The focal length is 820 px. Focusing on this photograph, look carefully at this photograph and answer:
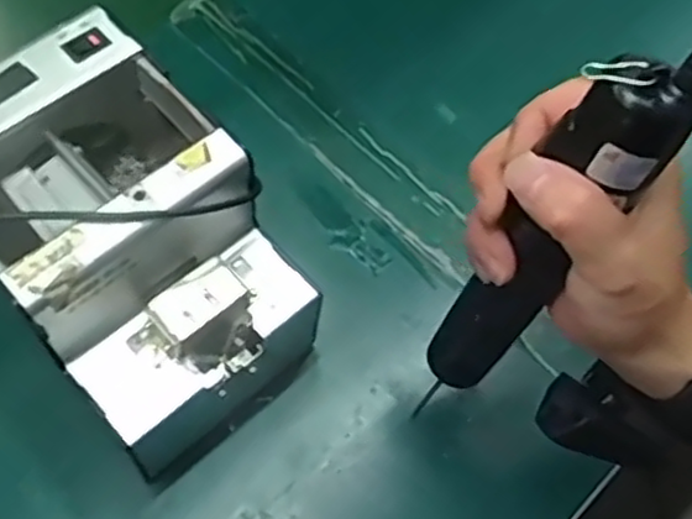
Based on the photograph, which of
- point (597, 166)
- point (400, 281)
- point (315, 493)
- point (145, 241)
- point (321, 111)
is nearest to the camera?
point (597, 166)

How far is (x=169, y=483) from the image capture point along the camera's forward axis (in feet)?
1.506

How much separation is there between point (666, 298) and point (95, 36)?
296 mm

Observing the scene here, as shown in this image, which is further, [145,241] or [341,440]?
[341,440]

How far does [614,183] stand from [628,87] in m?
0.037

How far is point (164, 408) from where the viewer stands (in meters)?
0.402

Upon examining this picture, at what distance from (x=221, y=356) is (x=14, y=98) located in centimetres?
16.1

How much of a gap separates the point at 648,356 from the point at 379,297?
0.687 ft

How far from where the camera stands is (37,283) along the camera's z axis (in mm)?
349

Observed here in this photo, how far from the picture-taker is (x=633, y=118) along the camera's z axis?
280 mm

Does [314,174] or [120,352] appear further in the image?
[314,174]

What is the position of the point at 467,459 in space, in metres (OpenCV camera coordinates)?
(0.072, 0.119, 0.485)

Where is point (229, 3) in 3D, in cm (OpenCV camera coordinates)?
(-8.9, -19.5, 62.2)

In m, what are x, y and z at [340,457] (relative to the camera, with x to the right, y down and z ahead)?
(-0.003, 0.115, 0.474)

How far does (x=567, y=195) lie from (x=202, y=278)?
19.0 centimetres

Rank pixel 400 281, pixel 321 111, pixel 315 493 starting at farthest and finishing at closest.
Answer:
pixel 321 111, pixel 400 281, pixel 315 493

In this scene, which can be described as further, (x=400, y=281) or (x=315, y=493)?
(x=400, y=281)

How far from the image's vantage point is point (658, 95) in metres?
0.282

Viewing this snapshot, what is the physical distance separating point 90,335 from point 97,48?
0.143 meters

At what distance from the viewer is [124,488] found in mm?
459

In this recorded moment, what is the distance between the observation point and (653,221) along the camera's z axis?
31.3 centimetres

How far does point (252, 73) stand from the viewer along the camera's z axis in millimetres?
595

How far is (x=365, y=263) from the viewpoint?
535mm
